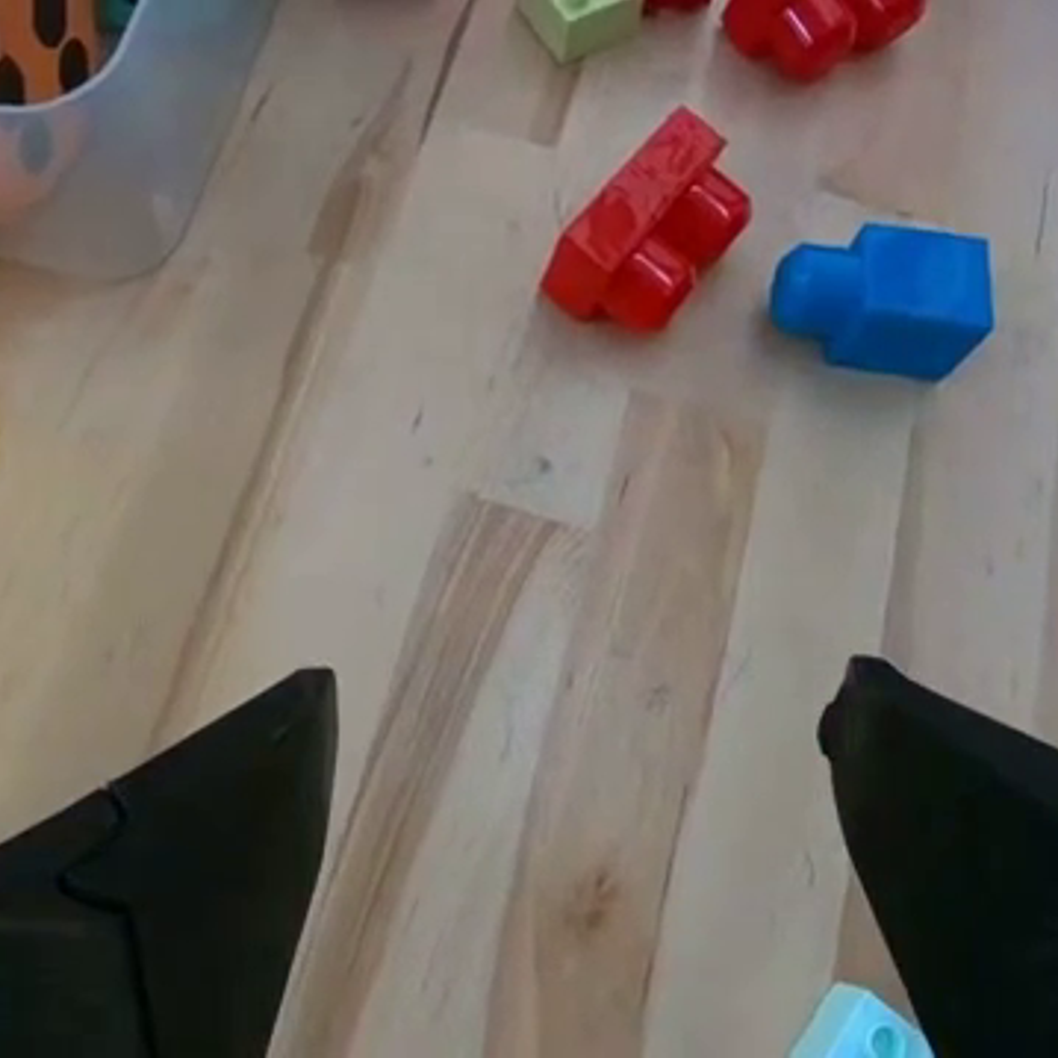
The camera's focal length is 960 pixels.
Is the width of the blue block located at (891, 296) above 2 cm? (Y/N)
Y
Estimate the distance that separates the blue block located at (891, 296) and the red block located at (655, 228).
It's about 7.0 cm.
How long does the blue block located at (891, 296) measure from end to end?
6.1 cm, roughly.
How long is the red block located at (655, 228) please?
6.7 cm end to end.
